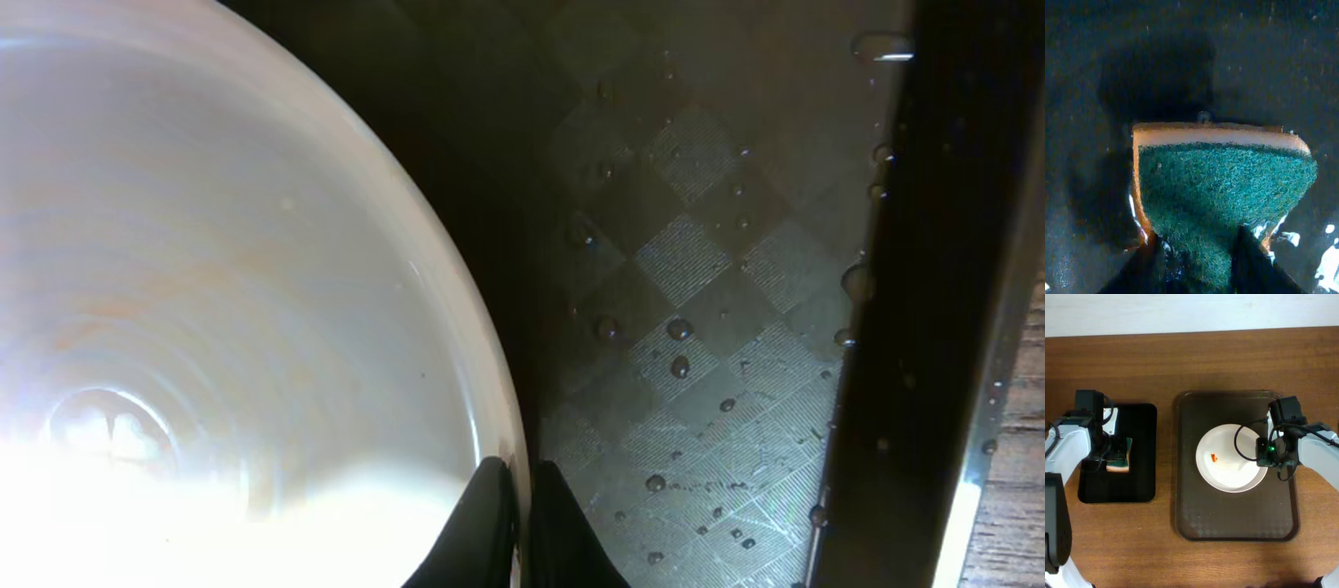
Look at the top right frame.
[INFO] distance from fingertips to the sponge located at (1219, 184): 1.1 inches
